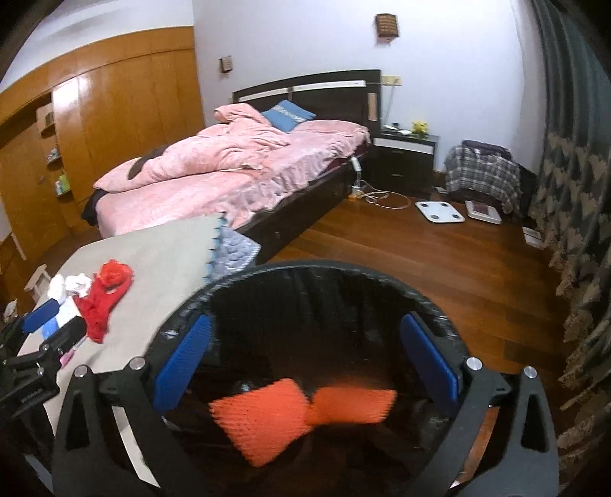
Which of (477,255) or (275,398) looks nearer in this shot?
(275,398)

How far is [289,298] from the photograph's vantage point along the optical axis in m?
0.322

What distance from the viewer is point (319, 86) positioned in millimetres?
1852

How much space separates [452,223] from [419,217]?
0.767 ft

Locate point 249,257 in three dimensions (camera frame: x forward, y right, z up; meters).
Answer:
(0.607, -0.152, -0.017)

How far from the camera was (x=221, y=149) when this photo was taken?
3.392 ft

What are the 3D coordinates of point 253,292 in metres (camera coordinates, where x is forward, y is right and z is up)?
(0.313, -0.073, -0.057)

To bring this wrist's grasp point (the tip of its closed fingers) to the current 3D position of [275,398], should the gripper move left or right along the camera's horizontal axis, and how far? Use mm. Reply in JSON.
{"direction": "left", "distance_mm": 44}

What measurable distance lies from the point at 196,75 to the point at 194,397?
404.3 centimetres

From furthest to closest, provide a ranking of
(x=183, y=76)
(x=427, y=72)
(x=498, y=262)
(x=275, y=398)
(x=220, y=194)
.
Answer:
(x=183, y=76), (x=427, y=72), (x=498, y=262), (x=220, y=194), (x=275, y=398)

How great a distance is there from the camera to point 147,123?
233.4 centimetres

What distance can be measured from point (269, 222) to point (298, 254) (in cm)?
23.4

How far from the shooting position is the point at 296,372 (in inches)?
12.84

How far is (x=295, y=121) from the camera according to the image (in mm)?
1949

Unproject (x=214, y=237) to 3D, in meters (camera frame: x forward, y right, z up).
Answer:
(0.464, -0.192, 0.027)

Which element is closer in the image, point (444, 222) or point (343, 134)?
point (444, 222)

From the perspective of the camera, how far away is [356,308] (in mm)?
304

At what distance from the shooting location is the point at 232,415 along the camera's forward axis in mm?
238

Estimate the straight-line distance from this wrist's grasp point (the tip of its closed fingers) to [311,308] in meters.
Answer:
0.196

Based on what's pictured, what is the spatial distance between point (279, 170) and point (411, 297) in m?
0.992

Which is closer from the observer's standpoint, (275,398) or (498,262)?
(275,398)

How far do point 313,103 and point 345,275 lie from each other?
2.240m

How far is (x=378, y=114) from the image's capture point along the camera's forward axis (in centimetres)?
171.0

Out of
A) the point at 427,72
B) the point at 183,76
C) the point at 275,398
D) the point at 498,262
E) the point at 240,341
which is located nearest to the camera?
the point at 275,398

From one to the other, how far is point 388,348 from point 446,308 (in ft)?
2.401

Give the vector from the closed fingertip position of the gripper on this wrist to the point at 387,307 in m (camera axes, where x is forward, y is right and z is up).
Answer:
(0.148, 0.101, -0.034)

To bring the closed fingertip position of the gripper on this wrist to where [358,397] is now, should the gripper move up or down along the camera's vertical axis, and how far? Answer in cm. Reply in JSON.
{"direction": "down", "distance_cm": 15.5}
